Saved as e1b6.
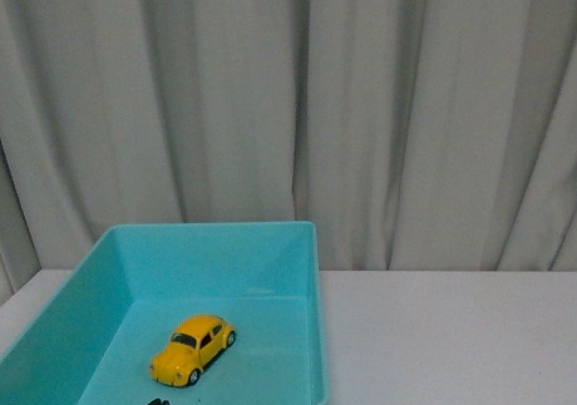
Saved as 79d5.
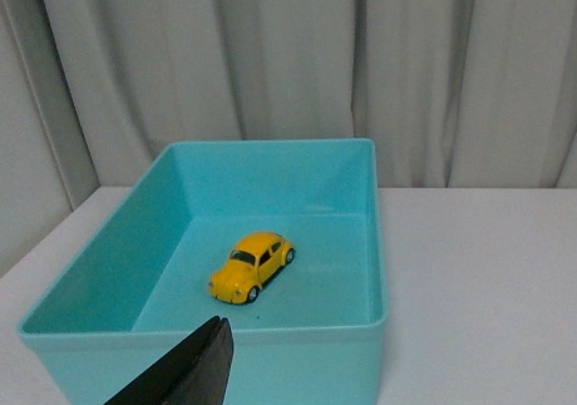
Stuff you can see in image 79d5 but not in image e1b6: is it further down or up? down
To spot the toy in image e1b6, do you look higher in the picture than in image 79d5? no
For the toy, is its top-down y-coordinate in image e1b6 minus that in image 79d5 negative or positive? positive
